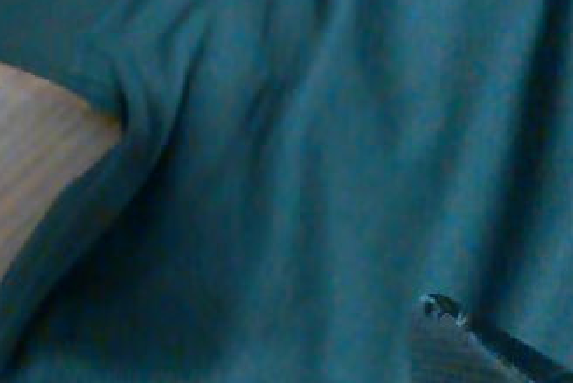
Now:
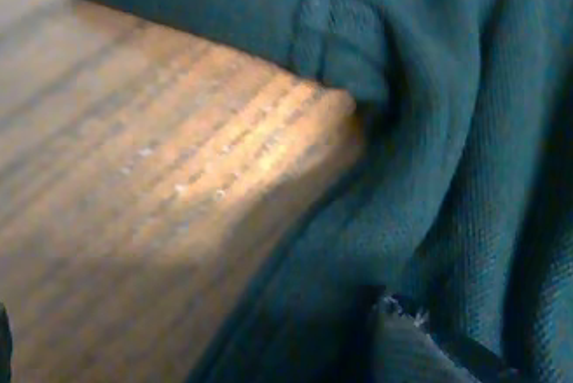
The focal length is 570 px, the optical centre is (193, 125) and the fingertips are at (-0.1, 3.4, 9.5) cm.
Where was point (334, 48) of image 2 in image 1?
[87, 84]
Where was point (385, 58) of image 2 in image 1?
[115, 88]
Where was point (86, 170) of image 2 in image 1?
out of view
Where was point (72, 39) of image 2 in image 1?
out of view
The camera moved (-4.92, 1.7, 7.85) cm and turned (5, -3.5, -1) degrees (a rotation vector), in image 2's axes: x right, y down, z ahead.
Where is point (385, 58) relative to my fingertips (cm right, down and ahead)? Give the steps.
In image 1: (115, 88)
Lens distortion: small
With the camera's turn undone = (115, 88) rotated by (-5, 3.5, 1) degrees = (151, 137)
Shift in x = 151 - 385 = -234 px
Pixels from centre = 151 - 193 = -42 px
Depth = (focal length · move right - pixels from centre · move ahead) / shift = (570 · (-4.92) - (-42) · 7.85) / (-234) = (-2804.4 - (-329.7)) / (-234) = -2474.7 / (-234) = 10.6 cm
Right of the camera = (x - centre x) · depth / focal length = (385 - 193) · 10.6 / 570 = 3.6 cm
Down from the camera = (y - centre y) · depth / focal length = (58 - 125) · 10.6 / 570 = -1.2 cm
From the fingertips = (right, down, depth) - fingertips = (3.6, -1.2, 10.6) - (-0.1, 3.4, 9.5) = (3.7, -4.6, 1.1) cm
Between the fingers? no
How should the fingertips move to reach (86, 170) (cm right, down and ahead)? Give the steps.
In image 1: out of view, so can't triangulate
Estimated depth ≈ 12.1 cm
Right of the camera = (x - centre x) · depth / focal length = (86 - 193) · 12.1 / 570 = -2.3 cm
Down from the camera = (y - centre y) · depth / focal length = (170 - 125) · 12.1 / 570 = 1.0 cm
From the fingertips = (right, down, depth) - fingertips = (-2.3, 1.0, 12.1) - (-0.1, 3.4, 9.5) = (-2.2, -2.4, 2.6) cm
Between the fingers? no
